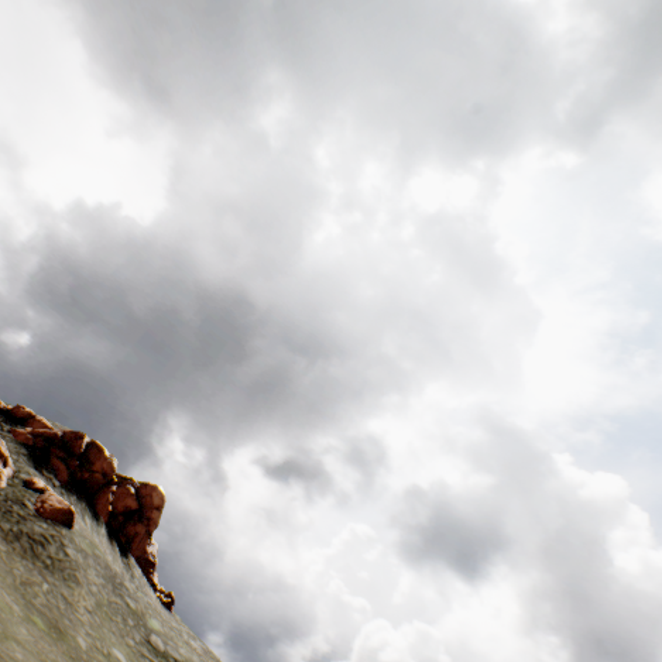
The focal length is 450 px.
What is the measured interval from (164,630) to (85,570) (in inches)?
326

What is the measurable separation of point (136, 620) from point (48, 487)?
35.9ft

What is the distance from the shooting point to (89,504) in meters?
40.4

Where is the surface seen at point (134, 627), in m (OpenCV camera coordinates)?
(-12.35, 18.07, 29.06)

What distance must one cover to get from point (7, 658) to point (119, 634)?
14593 mm

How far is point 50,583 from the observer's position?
2438 centimetres

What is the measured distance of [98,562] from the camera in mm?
31235

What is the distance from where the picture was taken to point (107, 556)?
3651 centimetres

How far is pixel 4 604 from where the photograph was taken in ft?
59.6

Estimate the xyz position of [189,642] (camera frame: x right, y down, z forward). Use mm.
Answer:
(-12926, 27394, 42421)

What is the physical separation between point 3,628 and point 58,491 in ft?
78.3

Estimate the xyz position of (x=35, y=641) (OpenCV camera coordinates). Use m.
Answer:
(-11.31, 11.63, 17.58)

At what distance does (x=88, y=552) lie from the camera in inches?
1215

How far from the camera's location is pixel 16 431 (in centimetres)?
3848

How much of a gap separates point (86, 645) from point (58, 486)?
60.7 feet

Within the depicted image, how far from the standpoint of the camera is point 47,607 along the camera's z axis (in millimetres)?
21865

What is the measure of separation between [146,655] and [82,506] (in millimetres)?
15826

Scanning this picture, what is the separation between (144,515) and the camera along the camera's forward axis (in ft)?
165
